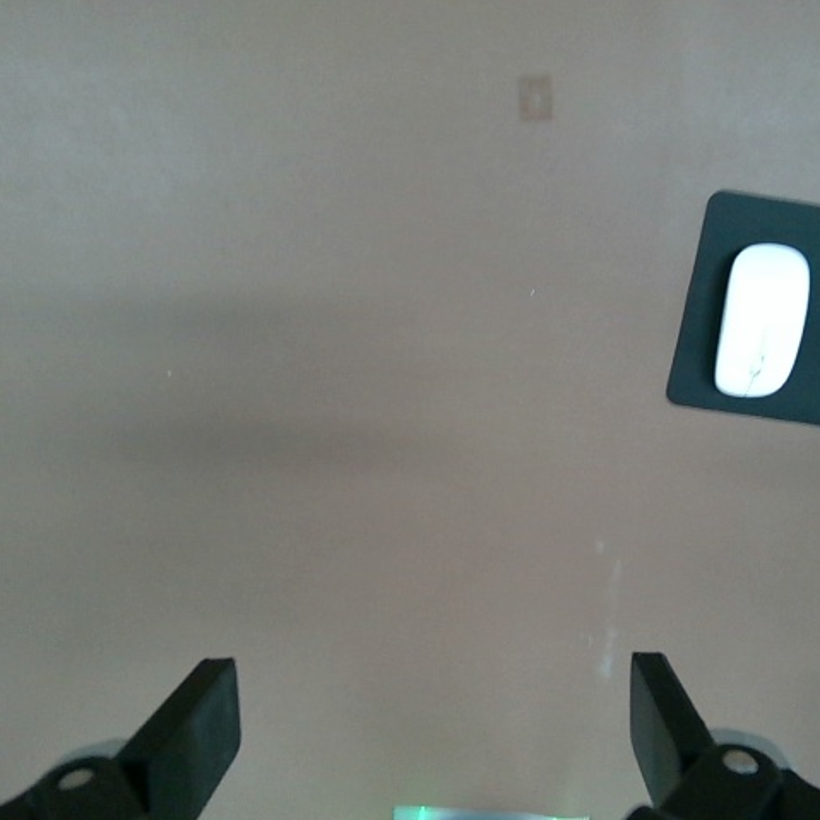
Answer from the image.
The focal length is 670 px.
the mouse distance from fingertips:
405 mm
